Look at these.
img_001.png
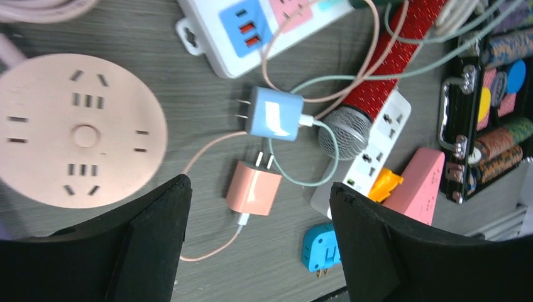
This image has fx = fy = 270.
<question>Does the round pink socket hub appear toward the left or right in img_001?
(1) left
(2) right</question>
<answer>(1)</answer>
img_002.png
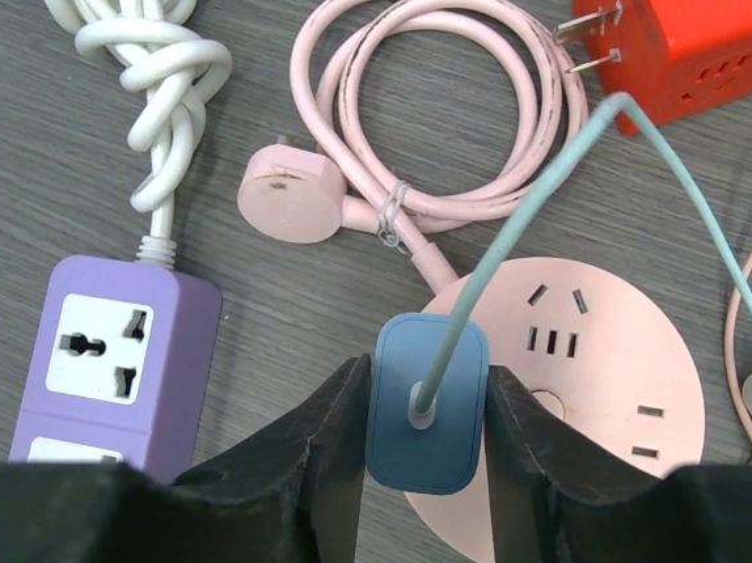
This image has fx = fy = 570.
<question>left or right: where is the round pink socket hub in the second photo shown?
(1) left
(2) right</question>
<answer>(2)</answer>
